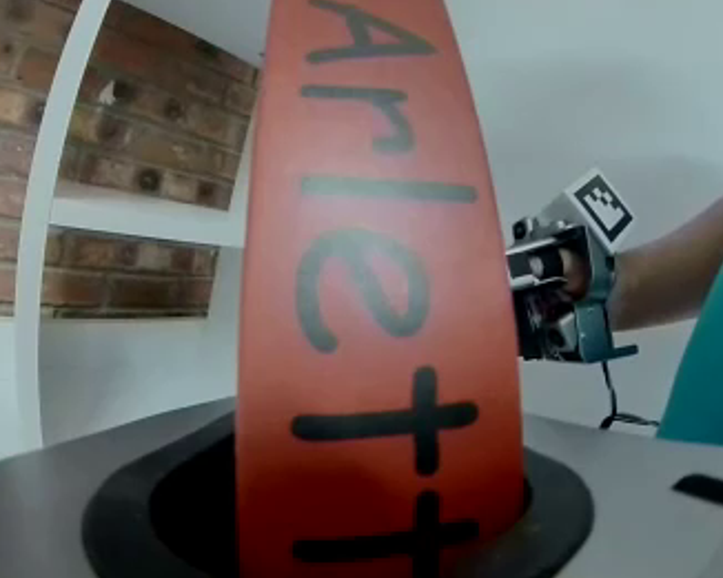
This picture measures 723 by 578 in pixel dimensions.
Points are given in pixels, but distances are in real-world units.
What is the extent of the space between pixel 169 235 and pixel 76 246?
30.2cm

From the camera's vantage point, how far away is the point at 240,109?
1.636ft

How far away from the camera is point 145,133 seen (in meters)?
0.396

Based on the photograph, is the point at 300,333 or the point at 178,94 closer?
the point at 300,333

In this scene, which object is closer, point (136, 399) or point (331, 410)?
point (331, 410)

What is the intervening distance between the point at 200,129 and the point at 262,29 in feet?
0.704

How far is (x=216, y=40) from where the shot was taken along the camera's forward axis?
344mm

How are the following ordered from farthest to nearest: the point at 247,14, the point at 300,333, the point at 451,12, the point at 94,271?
the point at 451,12 → the point at 94,271 → the point at 247,14 → the point at 300,333

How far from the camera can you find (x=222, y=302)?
497 millimetres

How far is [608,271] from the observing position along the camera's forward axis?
0.814 ft

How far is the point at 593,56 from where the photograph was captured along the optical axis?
1.533 ft

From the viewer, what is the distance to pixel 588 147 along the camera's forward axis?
49.8 centimetres

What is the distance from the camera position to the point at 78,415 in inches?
14.09

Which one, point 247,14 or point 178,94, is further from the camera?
point 178,94

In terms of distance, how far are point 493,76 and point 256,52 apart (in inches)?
18.62

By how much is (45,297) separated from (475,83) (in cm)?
84.0

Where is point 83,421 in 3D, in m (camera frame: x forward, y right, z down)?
(0.365, -0.370, 0.196)

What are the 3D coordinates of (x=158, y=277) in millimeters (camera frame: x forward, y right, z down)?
(482, -323, -10)

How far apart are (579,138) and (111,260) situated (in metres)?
0.796

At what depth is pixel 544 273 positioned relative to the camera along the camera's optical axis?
262 millimetres

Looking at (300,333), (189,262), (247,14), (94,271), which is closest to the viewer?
(300,333)

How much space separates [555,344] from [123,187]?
0.556m

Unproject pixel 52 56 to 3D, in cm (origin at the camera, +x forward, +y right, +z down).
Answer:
(25.7, -39.2, -28.1)
